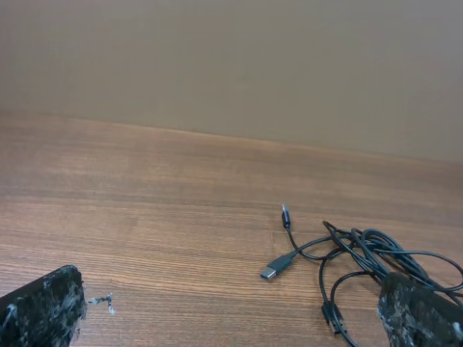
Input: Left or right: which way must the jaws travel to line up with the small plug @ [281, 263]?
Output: right
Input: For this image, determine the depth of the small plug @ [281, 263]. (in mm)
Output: 332 mm
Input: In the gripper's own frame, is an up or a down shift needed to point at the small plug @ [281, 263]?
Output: down
